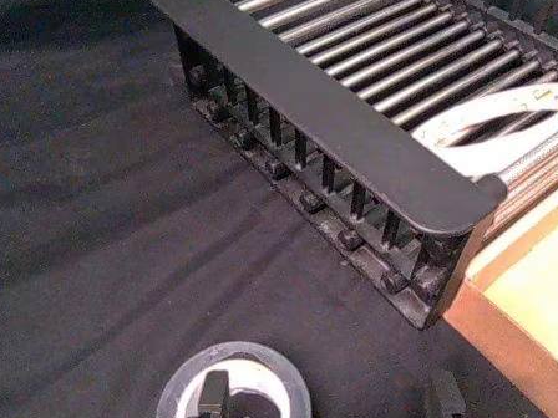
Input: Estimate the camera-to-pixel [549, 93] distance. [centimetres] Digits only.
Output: 26.0
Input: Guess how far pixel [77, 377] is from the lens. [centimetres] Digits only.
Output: 22.3
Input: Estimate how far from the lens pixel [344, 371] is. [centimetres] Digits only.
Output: 21.7
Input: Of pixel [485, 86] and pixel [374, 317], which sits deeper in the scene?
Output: pixel [485, 86]
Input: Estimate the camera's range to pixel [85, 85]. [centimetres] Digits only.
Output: 36.4
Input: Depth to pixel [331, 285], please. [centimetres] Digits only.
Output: 24.6
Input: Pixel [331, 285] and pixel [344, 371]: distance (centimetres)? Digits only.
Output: 4.6
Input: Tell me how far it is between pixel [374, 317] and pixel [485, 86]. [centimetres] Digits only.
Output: 20.0
